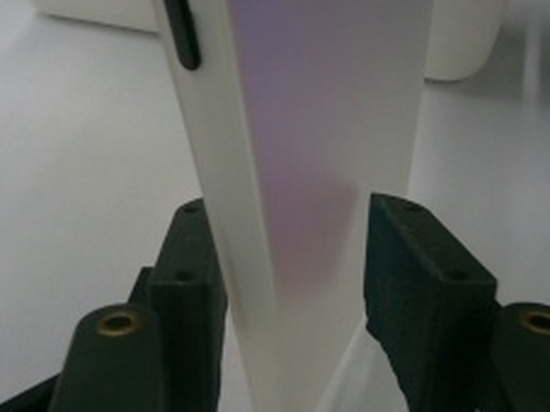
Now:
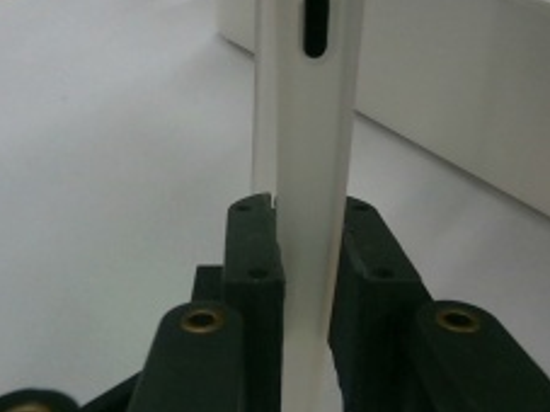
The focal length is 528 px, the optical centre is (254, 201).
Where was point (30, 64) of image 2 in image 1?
out of view
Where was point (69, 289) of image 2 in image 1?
out of view
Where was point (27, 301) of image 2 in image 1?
out of view
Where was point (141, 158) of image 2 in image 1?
out of view
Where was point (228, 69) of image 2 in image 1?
[57, 41]
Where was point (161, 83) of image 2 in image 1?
out of view
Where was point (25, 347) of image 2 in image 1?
out of view
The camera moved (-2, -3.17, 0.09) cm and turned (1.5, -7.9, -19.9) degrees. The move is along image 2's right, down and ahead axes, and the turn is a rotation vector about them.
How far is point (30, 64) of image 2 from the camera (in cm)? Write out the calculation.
In image 1: out of view, so can't triangulate
Depth by eye ≈ 30.4 cm
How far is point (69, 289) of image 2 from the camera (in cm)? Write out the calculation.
In image 1: out of view, so can't triangulate
Depth by eye ≈ 20.5 cm
